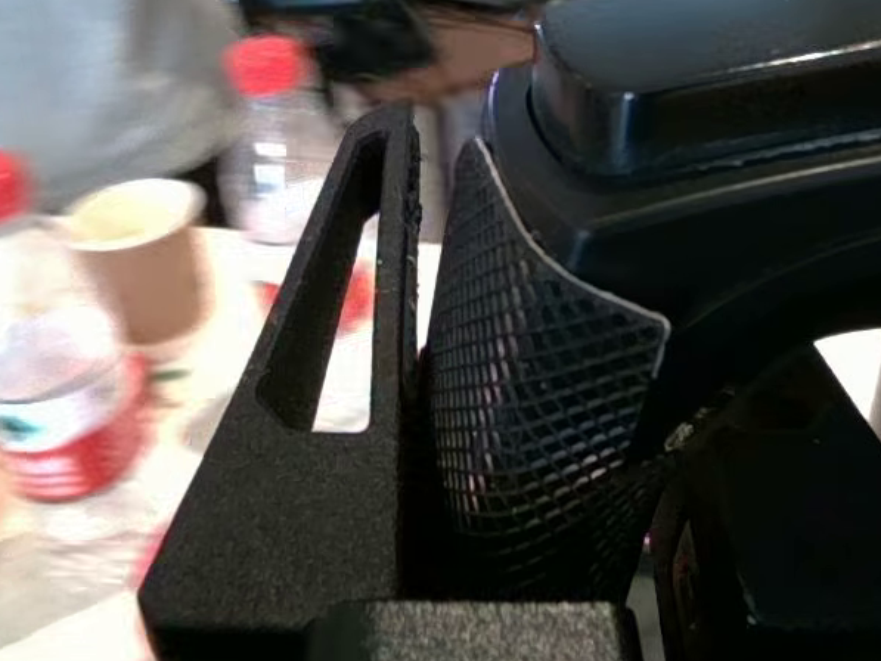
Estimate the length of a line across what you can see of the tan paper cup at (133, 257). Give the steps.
Actual span: about 10.2 cm
Opposite edges: (133, 182), (135, 344)
Span in pixels = sqrt((135 - 133)^2 + (344 - 182)^2) = 162 px
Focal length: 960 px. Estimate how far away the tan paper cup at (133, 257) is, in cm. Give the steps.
Distance = focal length * actual span / span in pixels = 960 * 10.2 / 162 = 60.4 cm
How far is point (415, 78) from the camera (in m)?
1.142
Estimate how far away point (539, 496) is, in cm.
7.9
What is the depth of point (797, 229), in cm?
6.7
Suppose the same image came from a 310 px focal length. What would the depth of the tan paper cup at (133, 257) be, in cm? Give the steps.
Distance = focal length * actual span / span in pixels = 310 * 10.2 / 162 = 19.5 cm
